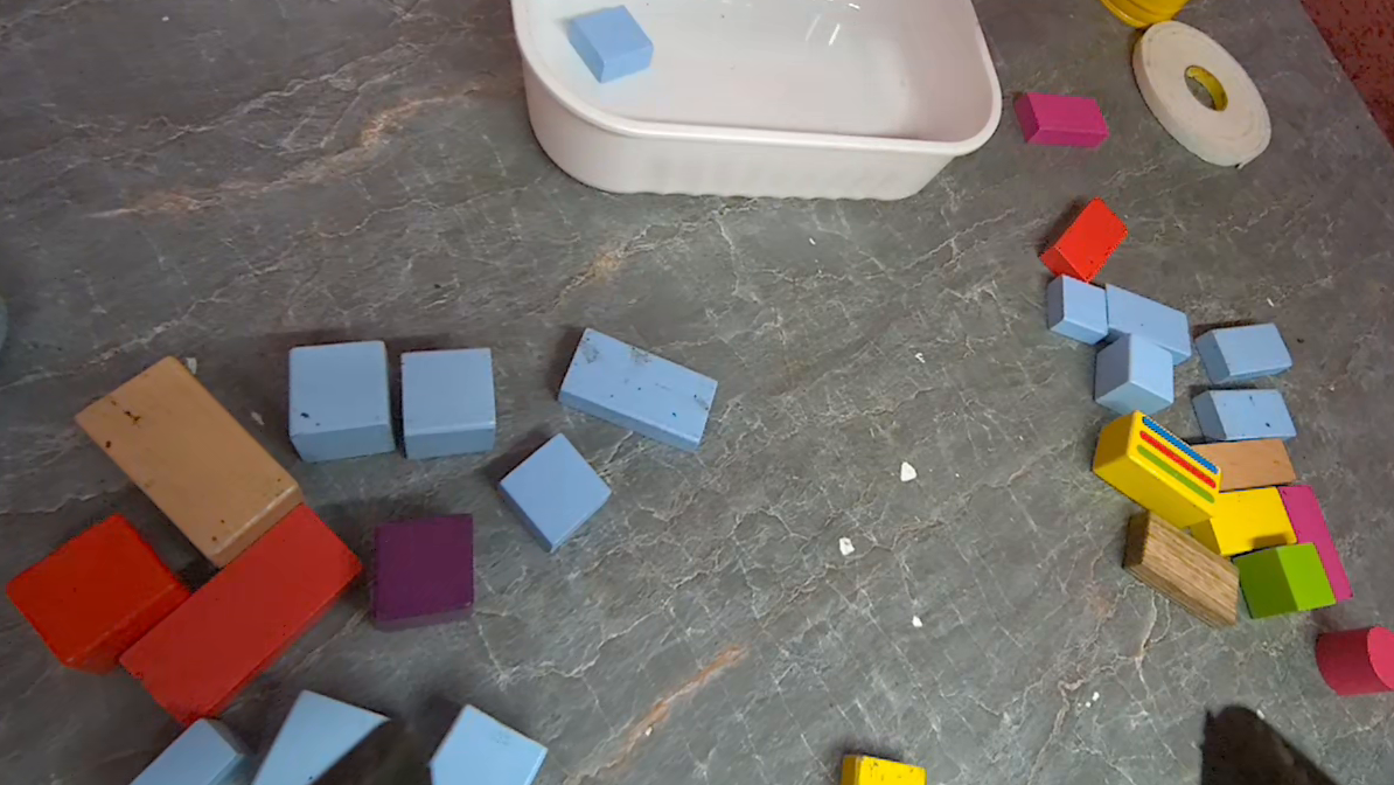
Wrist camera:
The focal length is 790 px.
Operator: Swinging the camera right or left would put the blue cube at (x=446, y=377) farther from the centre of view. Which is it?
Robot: Right
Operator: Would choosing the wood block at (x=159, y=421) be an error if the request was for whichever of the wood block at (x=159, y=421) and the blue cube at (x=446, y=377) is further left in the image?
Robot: No
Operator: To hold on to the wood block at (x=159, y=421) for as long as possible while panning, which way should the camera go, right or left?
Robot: Left
